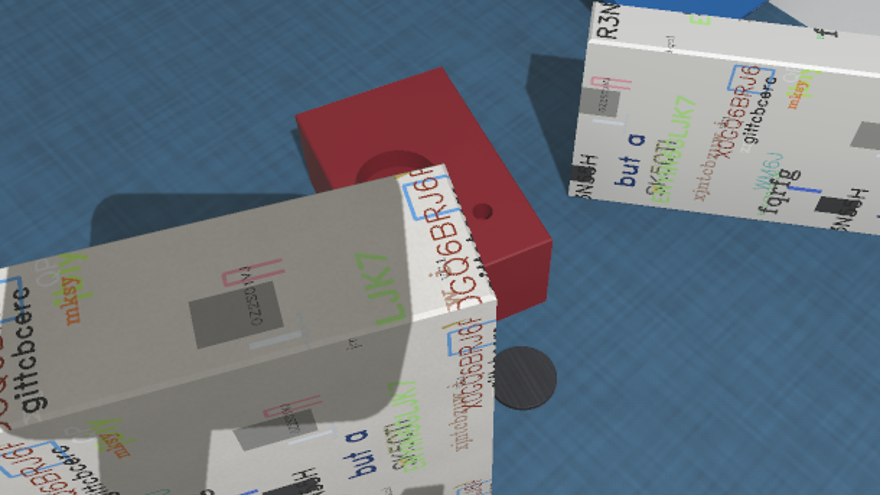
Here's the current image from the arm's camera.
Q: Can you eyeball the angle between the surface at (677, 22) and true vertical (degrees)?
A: ~90 degrees.
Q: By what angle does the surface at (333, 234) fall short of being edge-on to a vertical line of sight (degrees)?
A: ~90 degrees.
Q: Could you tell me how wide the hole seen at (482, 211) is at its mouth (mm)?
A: ~6 millimetres.
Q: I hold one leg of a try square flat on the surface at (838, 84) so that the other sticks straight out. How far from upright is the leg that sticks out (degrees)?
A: ~90 degrees.
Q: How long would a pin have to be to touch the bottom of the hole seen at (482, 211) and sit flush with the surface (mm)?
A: ~6 millimetres.
